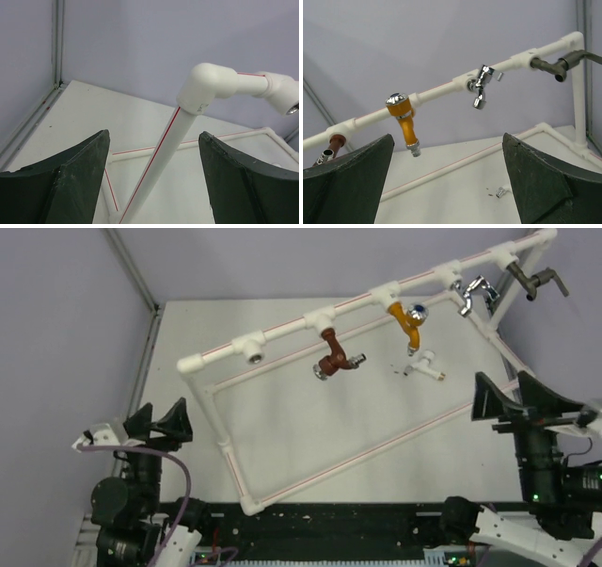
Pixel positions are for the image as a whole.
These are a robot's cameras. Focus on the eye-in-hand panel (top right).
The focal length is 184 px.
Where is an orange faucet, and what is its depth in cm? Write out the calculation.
Pixel: (406, 123)
Edges: (393, 94), (419, 144)
Apparent span = sqrt((419 - 393)^2 + (144 - 94)^2) = 56 px
Real span ≈ 9.5 cm
Depth = focal length * real span / apparent span = 184 * 9.5 / 56 = 31.2 cm
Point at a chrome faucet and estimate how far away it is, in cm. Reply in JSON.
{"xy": [479, 86], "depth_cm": 35.0}
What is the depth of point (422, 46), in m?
0.726
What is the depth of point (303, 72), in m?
0.898
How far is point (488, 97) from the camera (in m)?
0.777
